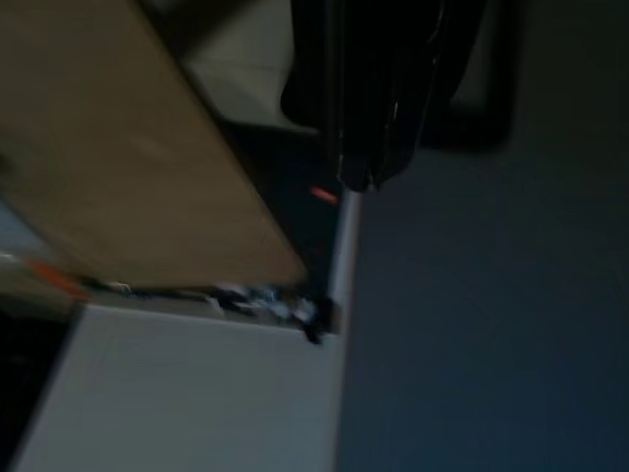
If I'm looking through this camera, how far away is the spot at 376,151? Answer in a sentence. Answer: It's 8.5 cm away.
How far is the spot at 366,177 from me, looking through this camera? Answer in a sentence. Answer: I'd say 9.4 cm.
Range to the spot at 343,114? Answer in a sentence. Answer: It's roughly 7.6 cm from the lens.
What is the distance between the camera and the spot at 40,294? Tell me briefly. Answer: Depth: 85.2 cm.
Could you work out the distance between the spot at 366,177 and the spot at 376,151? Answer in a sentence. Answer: I'd say 1.0 cm.
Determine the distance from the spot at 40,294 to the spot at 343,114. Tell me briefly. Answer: About 95.1 cm apart.
